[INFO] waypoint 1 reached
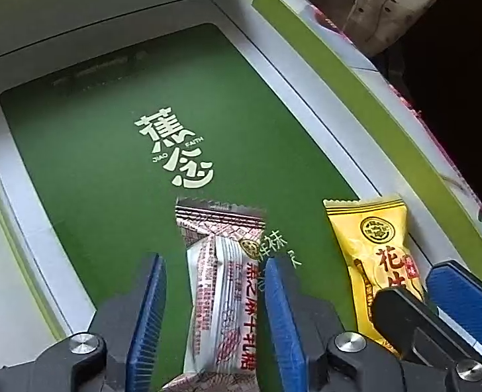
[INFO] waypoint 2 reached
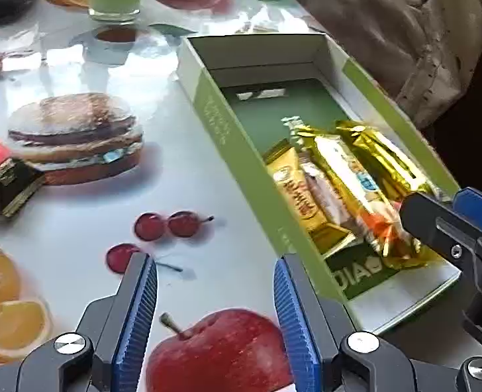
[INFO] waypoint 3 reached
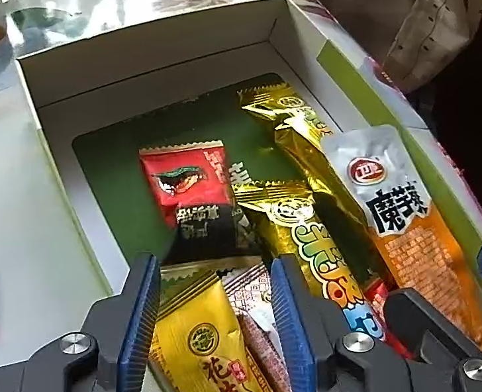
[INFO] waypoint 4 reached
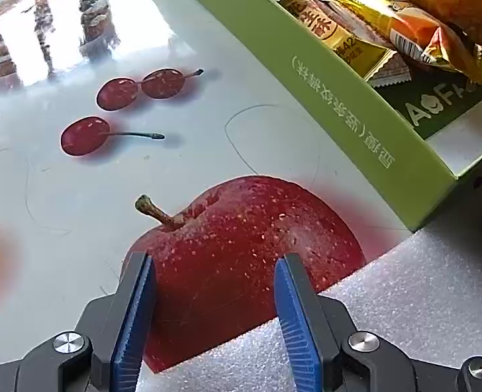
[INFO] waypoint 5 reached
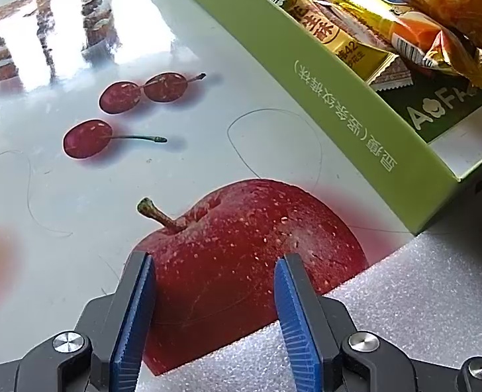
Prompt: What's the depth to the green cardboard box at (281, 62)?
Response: about 0.169 metres

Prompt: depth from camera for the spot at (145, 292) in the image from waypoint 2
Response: about 0.105 metres

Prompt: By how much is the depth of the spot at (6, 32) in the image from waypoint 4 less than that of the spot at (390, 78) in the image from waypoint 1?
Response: 0.468 metres

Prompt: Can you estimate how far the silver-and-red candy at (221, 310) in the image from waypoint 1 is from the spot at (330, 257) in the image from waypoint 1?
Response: about 0.059 metres

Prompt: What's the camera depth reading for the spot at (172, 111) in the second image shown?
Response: about 0.291 metres

